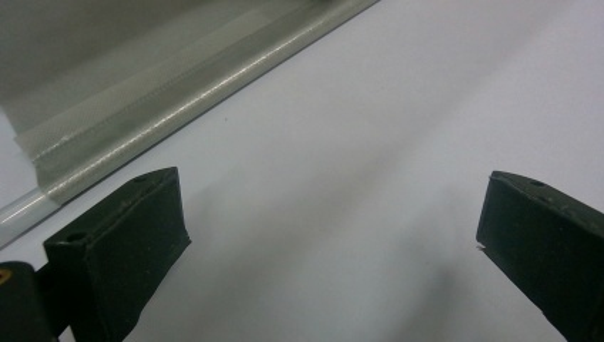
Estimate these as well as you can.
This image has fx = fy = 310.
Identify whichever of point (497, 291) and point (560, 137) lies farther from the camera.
point (560, 137)

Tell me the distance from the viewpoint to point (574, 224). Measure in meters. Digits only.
0.063

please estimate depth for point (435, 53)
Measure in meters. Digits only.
0.165

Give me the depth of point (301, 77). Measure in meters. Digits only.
0.160

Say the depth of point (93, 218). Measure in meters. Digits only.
0.065

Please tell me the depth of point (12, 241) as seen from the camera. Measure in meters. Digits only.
0.125

